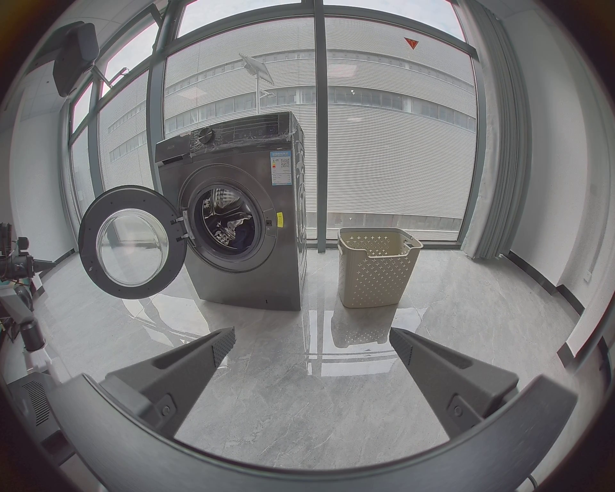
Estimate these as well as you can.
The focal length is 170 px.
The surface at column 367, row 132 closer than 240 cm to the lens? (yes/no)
yes
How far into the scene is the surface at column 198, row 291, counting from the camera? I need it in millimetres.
797 mm
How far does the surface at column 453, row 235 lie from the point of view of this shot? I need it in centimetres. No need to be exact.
137 cm
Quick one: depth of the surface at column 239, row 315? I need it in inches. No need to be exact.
30 in
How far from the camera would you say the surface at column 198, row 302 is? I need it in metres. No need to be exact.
0.83 m
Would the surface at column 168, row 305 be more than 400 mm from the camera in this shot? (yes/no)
yes
